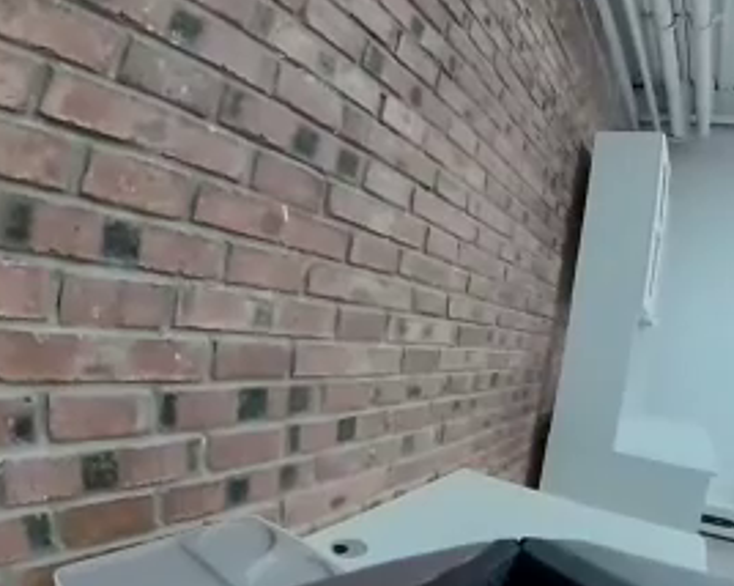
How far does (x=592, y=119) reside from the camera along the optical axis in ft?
4.97

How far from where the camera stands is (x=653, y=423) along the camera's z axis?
1.56 meters

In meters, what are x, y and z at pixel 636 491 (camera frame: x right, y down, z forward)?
(0.859, 0.672, 1.069)

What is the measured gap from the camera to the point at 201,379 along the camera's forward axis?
1.675ft

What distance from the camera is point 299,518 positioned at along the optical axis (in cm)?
62.3

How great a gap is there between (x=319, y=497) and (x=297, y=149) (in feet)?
1.71

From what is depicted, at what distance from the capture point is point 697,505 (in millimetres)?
912

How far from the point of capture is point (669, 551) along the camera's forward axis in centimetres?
54.1

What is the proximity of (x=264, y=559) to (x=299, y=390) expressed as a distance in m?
0.24

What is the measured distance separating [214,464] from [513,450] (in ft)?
3.36

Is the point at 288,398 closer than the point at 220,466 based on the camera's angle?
No

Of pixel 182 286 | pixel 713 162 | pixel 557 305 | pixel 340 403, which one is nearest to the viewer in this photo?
pixel 182 286

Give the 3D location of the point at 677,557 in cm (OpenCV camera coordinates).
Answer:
(53.6, 49.6, 51.5)

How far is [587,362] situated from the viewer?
1256 millimetres

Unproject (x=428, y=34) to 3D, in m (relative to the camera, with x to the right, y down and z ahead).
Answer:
(0.084, -0.482, 0.723)

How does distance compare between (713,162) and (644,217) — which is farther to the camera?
(713,162)

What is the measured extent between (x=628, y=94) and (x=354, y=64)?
2161 mm

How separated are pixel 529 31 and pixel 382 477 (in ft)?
3.89

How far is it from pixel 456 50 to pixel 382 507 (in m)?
0.92

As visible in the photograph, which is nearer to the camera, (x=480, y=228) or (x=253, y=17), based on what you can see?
(x=253, y=17)

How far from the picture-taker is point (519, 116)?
1.02 metres

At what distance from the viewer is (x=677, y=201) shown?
207.3cm

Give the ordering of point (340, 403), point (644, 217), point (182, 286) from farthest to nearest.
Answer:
point (644, 217), point (340, 403), point (182, 286)
